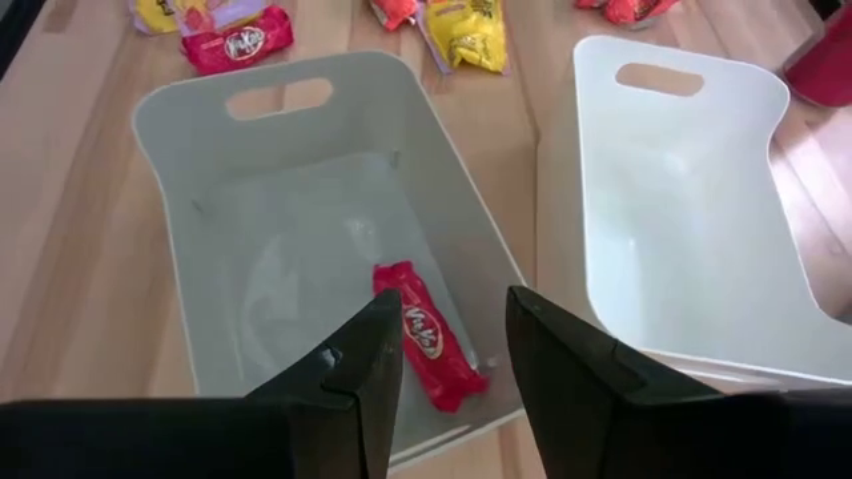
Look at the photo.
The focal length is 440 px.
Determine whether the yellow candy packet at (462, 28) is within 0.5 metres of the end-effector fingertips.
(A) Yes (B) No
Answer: (A)
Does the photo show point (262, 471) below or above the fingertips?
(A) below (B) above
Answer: (A)
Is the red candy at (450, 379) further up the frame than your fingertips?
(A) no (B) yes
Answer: (A)
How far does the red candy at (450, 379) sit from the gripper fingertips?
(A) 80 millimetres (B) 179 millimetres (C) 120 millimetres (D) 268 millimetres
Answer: (C)
